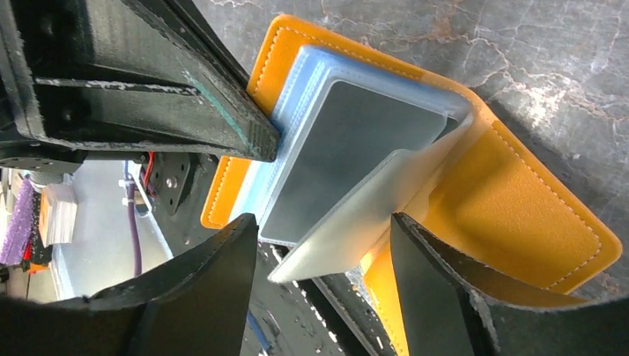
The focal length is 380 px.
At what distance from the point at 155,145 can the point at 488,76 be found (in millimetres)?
135

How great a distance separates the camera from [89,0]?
0.383 ft

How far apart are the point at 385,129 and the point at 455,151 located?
3.4cm

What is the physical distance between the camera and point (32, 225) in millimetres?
725

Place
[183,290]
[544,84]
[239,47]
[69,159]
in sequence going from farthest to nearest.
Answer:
1. [69,159]
2. [239,47]
3. [544,84]
4. [183,290]

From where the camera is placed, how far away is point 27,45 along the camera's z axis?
0.114 metres

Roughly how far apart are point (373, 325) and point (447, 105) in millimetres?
136

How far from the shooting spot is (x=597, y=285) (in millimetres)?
131

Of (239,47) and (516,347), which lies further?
(239,47)

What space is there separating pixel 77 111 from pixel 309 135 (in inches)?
3.31

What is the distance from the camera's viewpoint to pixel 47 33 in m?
0.118

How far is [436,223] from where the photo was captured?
15.7 cm

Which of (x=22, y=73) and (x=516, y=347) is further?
(x=22, y=73)

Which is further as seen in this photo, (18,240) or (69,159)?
(18,240)

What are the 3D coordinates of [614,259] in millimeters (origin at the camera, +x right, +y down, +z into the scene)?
(90, 24, 110)

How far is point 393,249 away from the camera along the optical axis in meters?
0.141

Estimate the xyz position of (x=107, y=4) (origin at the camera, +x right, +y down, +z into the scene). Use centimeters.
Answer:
(-6.3, -5.3, 11.7)

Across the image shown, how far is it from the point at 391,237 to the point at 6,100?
0.139 metres

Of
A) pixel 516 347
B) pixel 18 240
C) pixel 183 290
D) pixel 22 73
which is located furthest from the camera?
pixel 18 240

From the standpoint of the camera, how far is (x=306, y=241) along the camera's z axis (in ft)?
0.488

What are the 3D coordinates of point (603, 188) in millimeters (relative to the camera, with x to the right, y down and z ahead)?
(101, 4, 129)

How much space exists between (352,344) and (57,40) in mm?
200

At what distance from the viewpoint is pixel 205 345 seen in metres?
0.086
